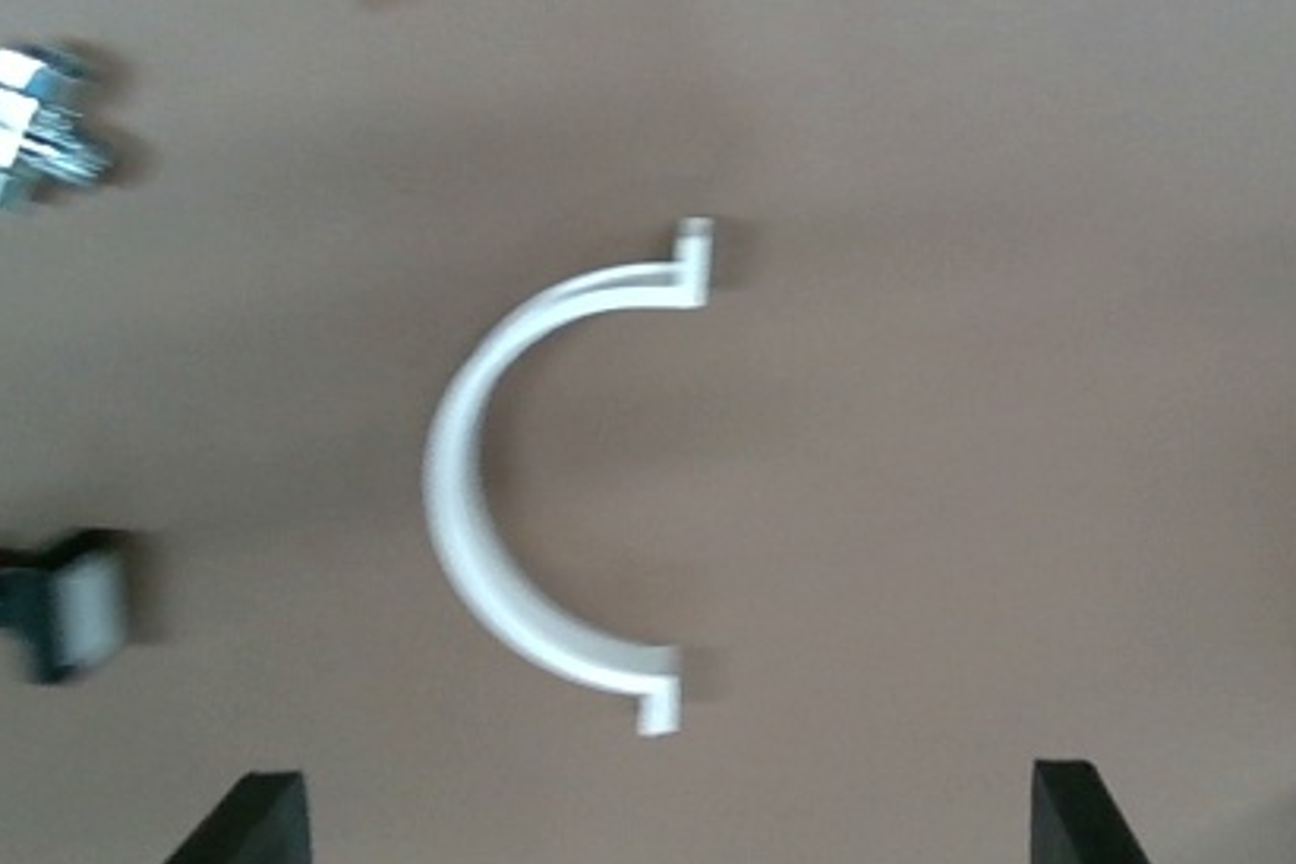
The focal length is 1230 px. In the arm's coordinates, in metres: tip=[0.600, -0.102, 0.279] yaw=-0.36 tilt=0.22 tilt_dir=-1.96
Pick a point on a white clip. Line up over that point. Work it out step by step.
White clip: pixel (458, 474)
Going straight down, the gripper lands at: (727, 256)
Error right in the image ≈ -0.101 m
Error up in the image ≈ -0.076 m
Image right, in the arm's axes = (cos(yaw), sin(yaw)) = (cos(-0.36), sin(-0.36)) = (0.936, -0.352)
Image up, in the arm's axes = (-sin(yaw), cos(yaw)) = (0.352, 0.936)
Move = error right * image right + error up * image up = -0.101 * (0.936, -0.352) + (-0.076) * (0.352, 0.936) = (-0.121, -0.036) m
Goal = tip + move = (0.600, -0.102) + (-0.121, -0.036) = (0.479, -0.138) m
Distance to move = sqrt((-0.121)^2 + (-0.036)^2) = 0.126 m
Lined up already (within 0.02 m)? 0.126 >= 0.02, so no
